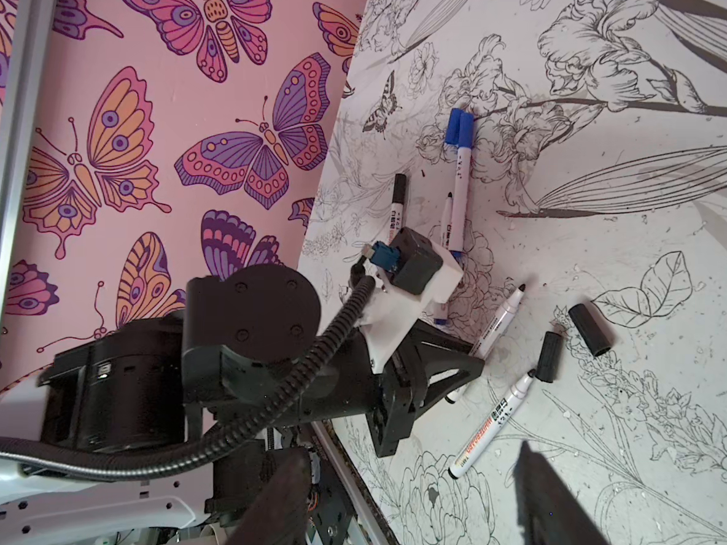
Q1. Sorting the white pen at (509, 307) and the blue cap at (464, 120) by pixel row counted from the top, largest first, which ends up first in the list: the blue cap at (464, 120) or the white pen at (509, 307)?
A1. the white pen

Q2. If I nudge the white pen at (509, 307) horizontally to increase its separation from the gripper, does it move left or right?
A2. right

